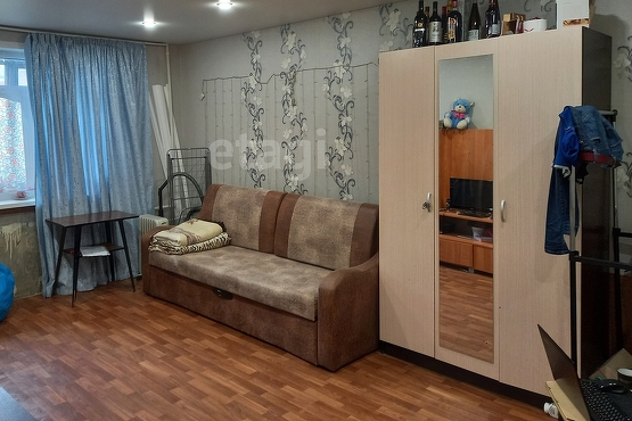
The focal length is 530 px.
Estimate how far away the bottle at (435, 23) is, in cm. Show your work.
Opposite edges: (434, 1), (434, 45)
Real size: about 27.3 cm
Size in the image = 45 - 1 = 44 px
Depth = focal length * real size / size in the image = 530 * 27.3 / 44 = 328.8 cm
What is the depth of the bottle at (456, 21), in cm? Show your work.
Opposite edges: (455, 0), (455, 42)
Real size: about 26.2 cm
Size in the image = 42 - 0 = 42 px
Depth = focal length * real size / size in the image = 530 * 26.2 / 42 = 330.6 cm
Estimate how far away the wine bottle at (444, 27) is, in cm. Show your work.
Opposite edges: (444, 5), (444, 43)
Real size: about 24.2 cm
Size in the image = 43 - 5 = 38 px
Depth = focal length * real size / size in the image = 530 * 24.2 / 38 = 337.5 cm
